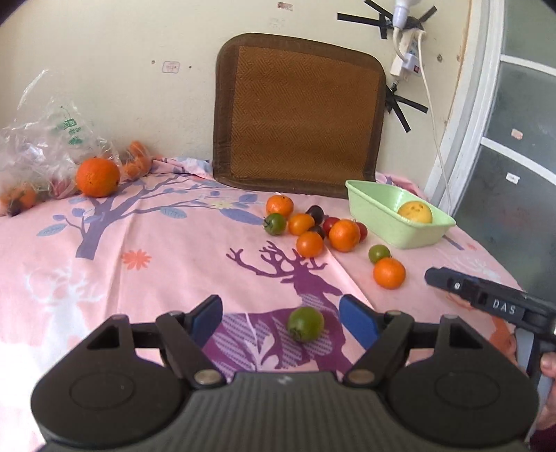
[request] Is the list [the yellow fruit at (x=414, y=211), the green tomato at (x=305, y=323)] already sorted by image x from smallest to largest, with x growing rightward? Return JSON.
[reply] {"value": "no"}
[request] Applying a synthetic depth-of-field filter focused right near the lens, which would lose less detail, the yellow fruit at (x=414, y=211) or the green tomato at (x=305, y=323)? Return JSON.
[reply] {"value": "the green tomato"}
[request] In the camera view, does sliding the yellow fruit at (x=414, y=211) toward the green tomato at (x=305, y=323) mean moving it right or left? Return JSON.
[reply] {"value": "left"}
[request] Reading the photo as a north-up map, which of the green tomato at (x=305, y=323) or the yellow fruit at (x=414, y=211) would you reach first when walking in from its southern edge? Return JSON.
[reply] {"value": "the green tomato"}
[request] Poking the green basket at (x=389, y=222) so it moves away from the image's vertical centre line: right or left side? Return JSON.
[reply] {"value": "left"}
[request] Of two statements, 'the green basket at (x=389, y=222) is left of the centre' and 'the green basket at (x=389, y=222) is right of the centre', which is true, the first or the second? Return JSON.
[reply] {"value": "the second"}
